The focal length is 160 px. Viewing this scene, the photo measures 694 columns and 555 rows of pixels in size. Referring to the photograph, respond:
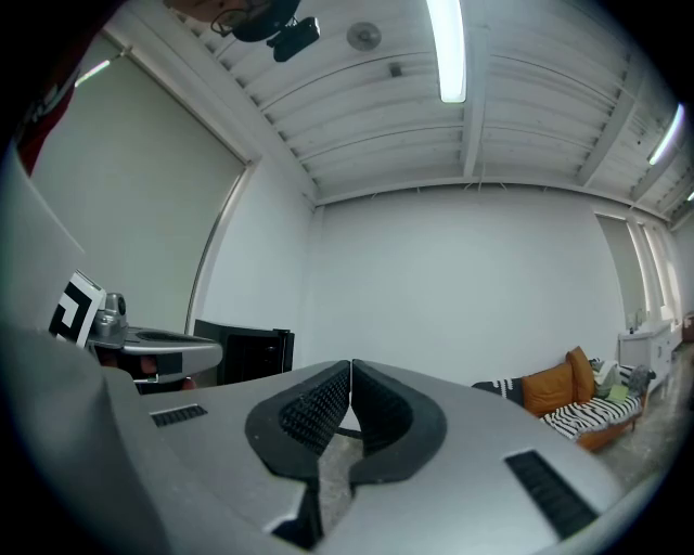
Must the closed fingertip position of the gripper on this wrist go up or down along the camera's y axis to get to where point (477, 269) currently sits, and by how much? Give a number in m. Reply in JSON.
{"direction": "up", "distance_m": 0.139}

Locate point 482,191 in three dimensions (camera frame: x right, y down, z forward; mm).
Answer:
(1624, -1074, 1549)

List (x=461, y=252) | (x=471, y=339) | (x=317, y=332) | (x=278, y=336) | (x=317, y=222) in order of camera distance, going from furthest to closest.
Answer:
(x=317, y=222), (x=317, y=332), (x=461, y=252), (x=471, y=339), (x=278, y=336)

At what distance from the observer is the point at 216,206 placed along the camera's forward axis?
1.137 metres

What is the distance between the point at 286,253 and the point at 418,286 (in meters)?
1.452

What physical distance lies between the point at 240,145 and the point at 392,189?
178.7cm

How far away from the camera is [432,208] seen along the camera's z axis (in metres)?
1.731

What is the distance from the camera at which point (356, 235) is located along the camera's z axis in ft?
6.499

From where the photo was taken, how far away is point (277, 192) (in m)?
1.580

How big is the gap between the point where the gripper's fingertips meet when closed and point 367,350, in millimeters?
1598

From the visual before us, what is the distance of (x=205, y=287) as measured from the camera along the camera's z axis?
37.46 inches

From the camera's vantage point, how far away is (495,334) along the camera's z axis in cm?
115.5

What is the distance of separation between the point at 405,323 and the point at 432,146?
6.385 feet

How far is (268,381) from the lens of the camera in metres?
0.073

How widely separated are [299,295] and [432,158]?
2.307 m

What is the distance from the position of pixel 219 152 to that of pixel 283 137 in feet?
2.396

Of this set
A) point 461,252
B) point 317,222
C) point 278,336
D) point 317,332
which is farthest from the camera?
point 317,222

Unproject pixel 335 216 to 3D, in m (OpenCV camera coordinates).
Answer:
(-0.213, -0.870, 2.202)

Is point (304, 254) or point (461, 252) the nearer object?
point (461, 252)

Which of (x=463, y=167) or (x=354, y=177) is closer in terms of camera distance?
(x=463, y=167)

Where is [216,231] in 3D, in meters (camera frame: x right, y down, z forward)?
(-1.159, -0.402, 1.142)

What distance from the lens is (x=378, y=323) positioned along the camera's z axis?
5.207 feet

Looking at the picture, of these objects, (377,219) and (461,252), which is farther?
(377,219)

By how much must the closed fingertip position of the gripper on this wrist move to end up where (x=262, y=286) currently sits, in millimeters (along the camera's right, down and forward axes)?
(-820, 30, 1318)

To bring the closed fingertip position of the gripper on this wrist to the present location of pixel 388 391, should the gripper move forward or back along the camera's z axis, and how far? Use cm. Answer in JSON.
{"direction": "back", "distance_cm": 3.5}

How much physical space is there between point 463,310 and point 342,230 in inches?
65.82

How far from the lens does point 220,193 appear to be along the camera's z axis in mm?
1158
